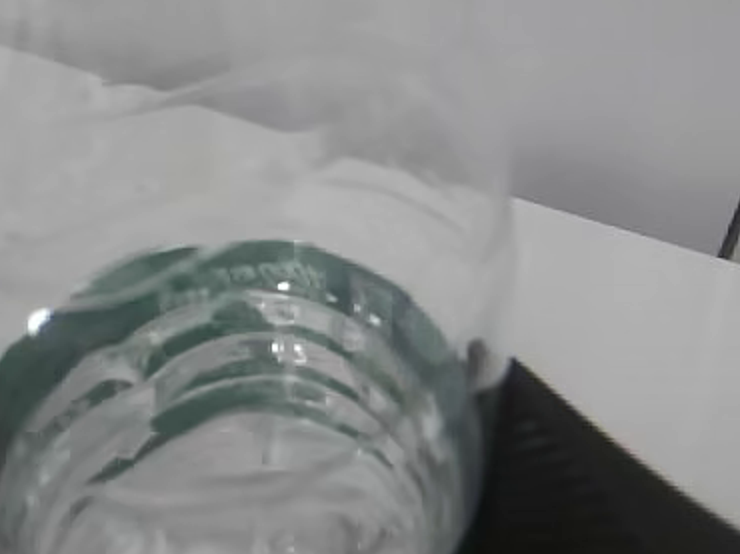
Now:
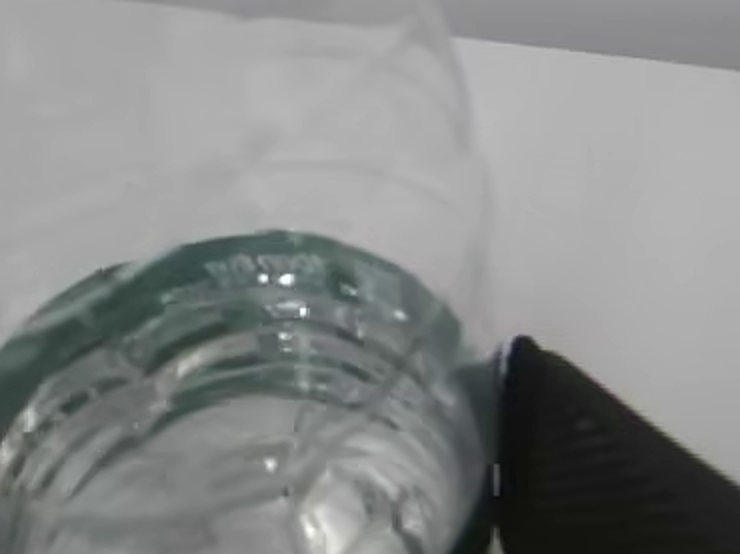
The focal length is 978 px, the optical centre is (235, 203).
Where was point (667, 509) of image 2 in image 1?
on the gripper
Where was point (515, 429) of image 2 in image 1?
on the gripper
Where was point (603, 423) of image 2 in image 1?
on the gripper
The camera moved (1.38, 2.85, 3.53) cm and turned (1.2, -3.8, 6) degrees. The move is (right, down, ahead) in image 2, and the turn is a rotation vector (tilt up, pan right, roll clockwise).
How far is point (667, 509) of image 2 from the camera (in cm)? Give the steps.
Match in image 1: it moves with the camera, so can't triangulate
Depth: about 8.3 cm
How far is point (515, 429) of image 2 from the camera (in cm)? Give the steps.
Match in image 1: it moves with the camera, so can't triangulate
Depth: about 11.3 cm
